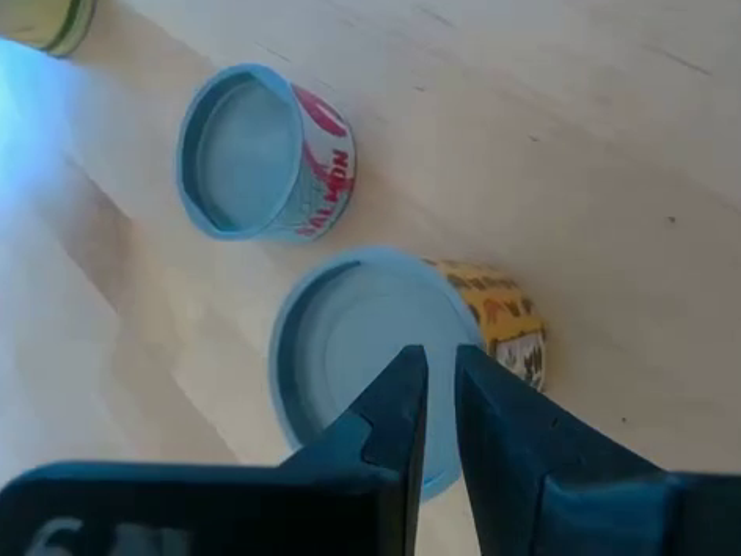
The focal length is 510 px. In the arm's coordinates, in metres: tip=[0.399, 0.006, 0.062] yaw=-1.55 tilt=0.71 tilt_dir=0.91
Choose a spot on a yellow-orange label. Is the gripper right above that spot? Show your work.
Yellow-orange label: at (503, 310)
Going straight down, the gripper lands at: (521, 352)
Offset right in the image: about 0.001 m
Offset up in the image: about 0.013 m
Image right, in the arm's axes = (cos(yaw), sin(yaw)) = (cos(-1.55), sin(-1.55)) = (0.021, -1.000)
Image up, in the arm's axes = (-sin(yaw), cos(yaw)) = (1.000, 0.021)
Move = offset right * image right + offset up * image up = 0.001 * (0.021, -1.000) + 0.013 * (1.000, 0.021) = (0.013, -0.001) m
Target = tip + move = (0.399, 0.006) + (0.013, -0.001) = (0.412, 0.005) m
Length of the move = sqrt(0.013^2 + (-0.001)^2) = 0.013 m
Lined up (within 0.02 m)? 0.013 < 0.02, so yes
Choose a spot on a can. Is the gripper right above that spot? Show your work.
Can: at (266, 149)
Going straight down, the gripper lands at: (521, 352)
Offset right in the image: about -0.088 m
Offset up in the image: about 0.073 m
Image right, in the arm's axes = (cos(yaw), sin(yaw)) = (cos(-1.55), sin(-1.55)) = (0.021, -1.000)
Image up, in the arm's axes = (-sin(yaw), cos(yaw)) = (1.000, 0.021)
Move = offset right * image right + offset up * image up = -0.088 * (0.021, -1.000) + 0.073 * (1.000, 0.021) = (0.071, 0.090) m
Target = tip + move = (0.399, 0.006) + (0.071, 0.090) = (0.470, 0.096) m
Length of the move = sqrt(0.071^2 + 0.090^2) = 0.115 m
Lined up (within 0.02 m)? 0.115 >= 0.02, so no
